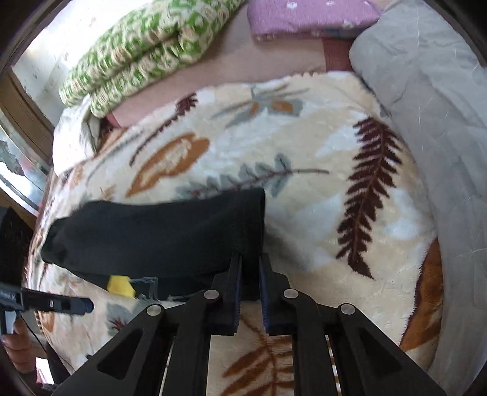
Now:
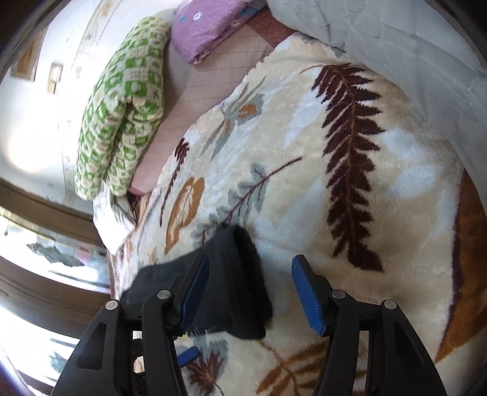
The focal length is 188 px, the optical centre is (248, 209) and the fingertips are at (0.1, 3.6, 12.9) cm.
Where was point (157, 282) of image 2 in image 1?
[111, 223]
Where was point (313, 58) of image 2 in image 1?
[360, 103]
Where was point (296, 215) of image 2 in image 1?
[311, 214]
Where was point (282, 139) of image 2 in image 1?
[314, 148]
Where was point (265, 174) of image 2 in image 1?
[290, 168]
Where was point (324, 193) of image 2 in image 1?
[340, 207]
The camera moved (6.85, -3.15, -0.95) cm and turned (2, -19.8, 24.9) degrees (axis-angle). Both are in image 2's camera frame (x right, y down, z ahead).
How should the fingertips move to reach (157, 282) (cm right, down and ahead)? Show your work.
Match in image 1: (111, 223)
Lens distortion: too large to triangulate
Depth by eye ≈ 26.7 cm
Right of the camera ≈ -15.1 cm
Down from the camera ≈ 12.1 cm
From the fingertips = (right, down, depth) - fingertips = (-15.1, 12.1, 26.7) - (0.1, 3.6, 12.9) = (-15.2, 8.5, 13.8) cm
Between the fingers? no
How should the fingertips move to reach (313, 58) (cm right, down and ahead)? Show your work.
Match in image 1: (360, 103)
Lens distortion: too large to triangulate
Depth by eye ≈ 16.9 cm
Right of the camera ≈ 8.1 cm
Down from the camera ≈ -19.1 cm
From the fingertips = (right, down, depth) - fingertips = (8.1, -19.1, 16.9) - (0.1, 3.6, 12.9) = (8.0, -22.7, 4.0) cm
Between the fingers? no
